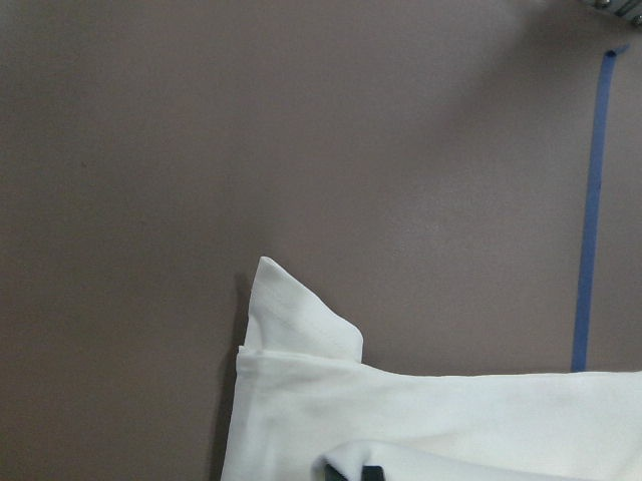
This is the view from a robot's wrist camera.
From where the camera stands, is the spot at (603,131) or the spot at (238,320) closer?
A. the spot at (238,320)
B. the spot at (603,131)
A
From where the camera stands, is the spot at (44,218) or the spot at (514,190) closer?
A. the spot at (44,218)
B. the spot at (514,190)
A
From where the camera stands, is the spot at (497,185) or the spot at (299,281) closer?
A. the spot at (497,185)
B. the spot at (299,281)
B
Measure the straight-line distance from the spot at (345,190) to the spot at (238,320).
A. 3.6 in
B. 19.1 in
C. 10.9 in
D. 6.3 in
A
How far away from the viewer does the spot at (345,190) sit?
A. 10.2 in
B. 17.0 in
A
